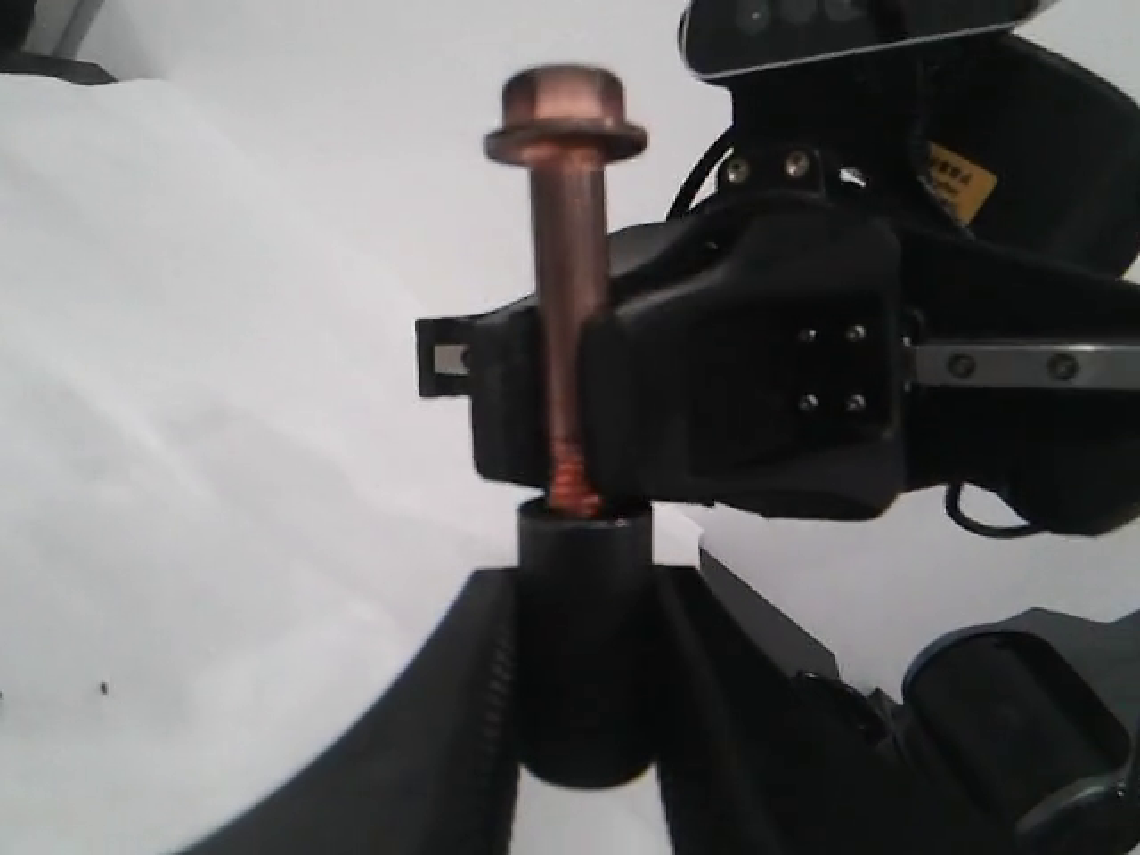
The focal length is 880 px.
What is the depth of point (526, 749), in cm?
10.5
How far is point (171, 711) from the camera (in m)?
0.286
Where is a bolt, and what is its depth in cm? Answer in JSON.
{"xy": [567, 303], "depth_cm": 10.6}
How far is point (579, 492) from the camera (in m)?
0.107
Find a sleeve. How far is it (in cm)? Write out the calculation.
Pixel: (579, 715)
Edge pixels: (586, 788), (593, 519)
Span in the image = sqrt((593 - 586)^2 + (788 - 519)^2) = 269 px
True span ≈ 3.1 cm
Distance = focal length * true span / span in the image = 880 * 3.1 / 269 = 10.1 cm
